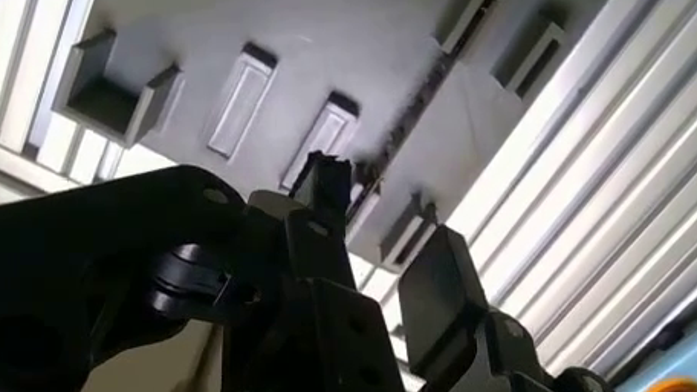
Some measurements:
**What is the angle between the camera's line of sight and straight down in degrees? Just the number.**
25

